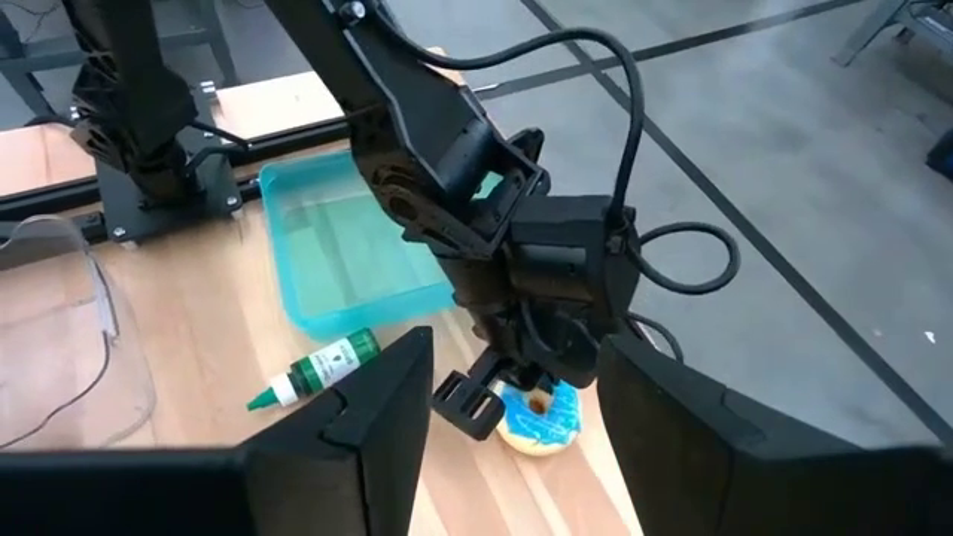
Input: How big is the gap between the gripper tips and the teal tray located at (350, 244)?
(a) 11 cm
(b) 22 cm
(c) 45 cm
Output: (c) 45 cm
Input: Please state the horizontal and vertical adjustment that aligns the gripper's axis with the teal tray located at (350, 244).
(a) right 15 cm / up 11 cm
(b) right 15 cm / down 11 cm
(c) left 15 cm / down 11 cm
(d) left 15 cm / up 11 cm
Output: (c) left 15 cm / down 11 cm
